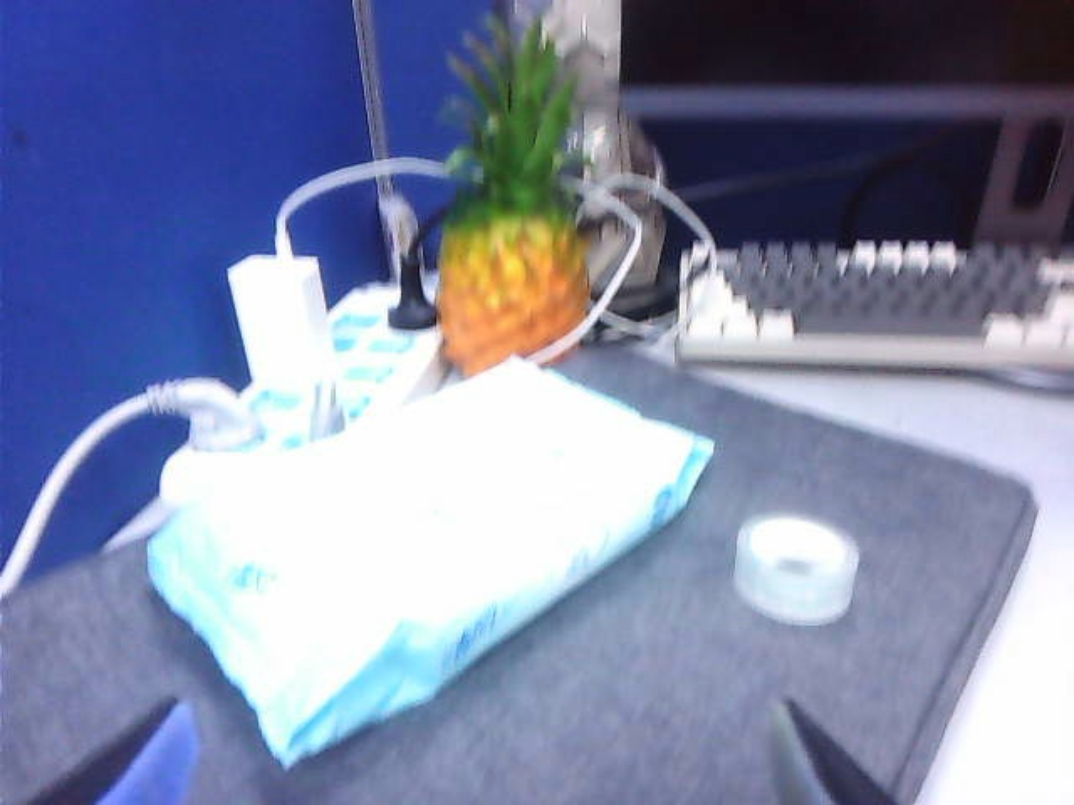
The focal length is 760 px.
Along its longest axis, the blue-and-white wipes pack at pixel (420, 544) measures 19.6 centimeters.
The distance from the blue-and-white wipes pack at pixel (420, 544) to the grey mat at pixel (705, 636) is 11.1 centimeters.
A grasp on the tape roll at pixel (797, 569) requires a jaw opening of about 4.5 centimeters.
